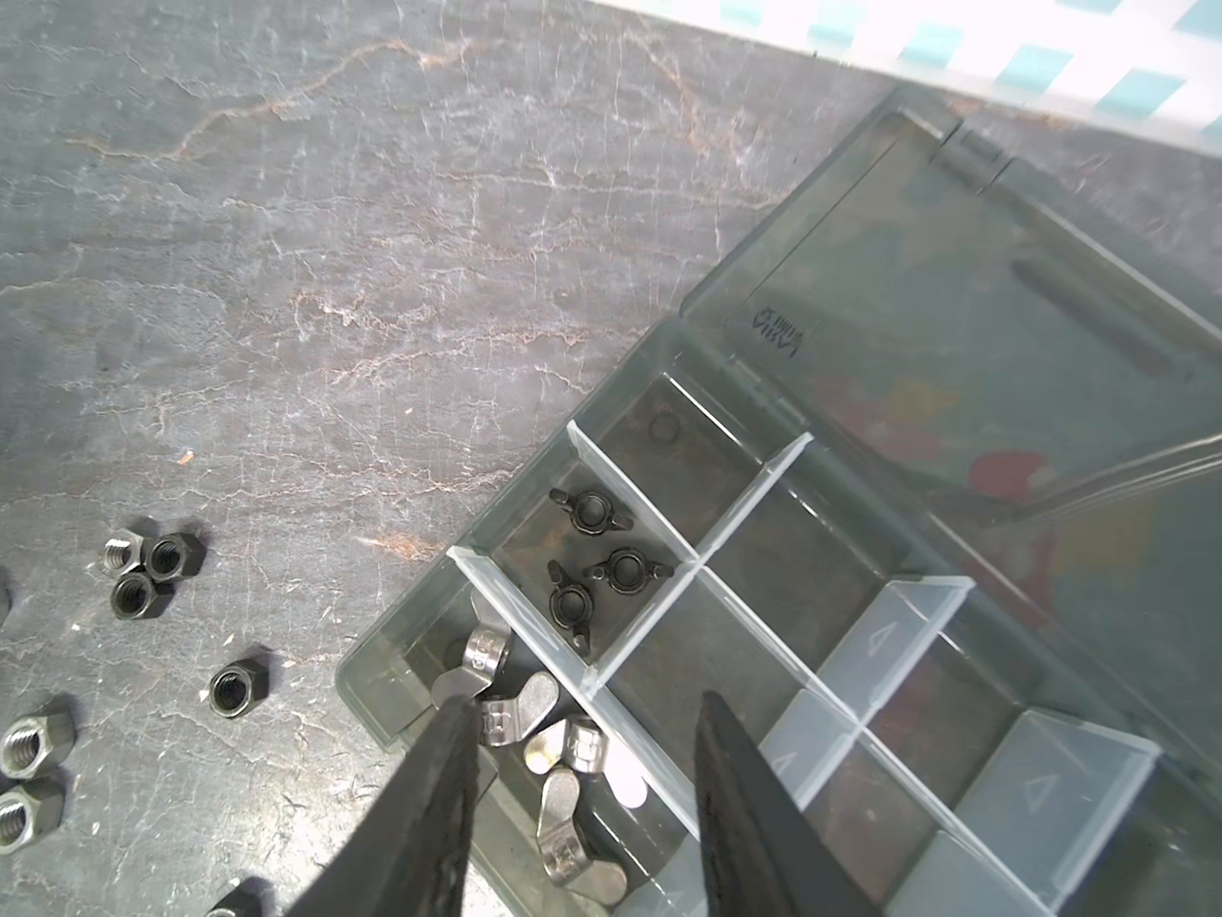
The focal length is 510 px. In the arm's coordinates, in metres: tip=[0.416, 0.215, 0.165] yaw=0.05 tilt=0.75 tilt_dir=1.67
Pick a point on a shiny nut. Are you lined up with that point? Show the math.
Shiny nut: pixel (25, 813)
Going straight down, the gripper lands at: (599, 675)
Gap right in the image: about -0.255 m
Gap up in the image: about -0.062 m
Image right, in the arm's axes = (cos(yaw), sin(yaw)) = (cos(0.05), sin(0.05)) = (0.999, 0.050)
Image up, in the arm's axes = (-sin(yaw), cos(yaw)) = (-0.050, 0.999)
Move = gap right * image right + gap up * image up = -0.255 * (0.999, 0.050) + (-0.062) * (-0.050, 0.999) = (-0.252, -0.075) m
Target = tip + move = (0.416, 0.215) + (-0.252, -0.075) = (0.164, 0.140) m
Length of the move = sqrt((-0.252)^2 + (-0.075)^2) = 0.263 m
Lined up (within 0.02 m)? 0.263 >= 0.02, so no
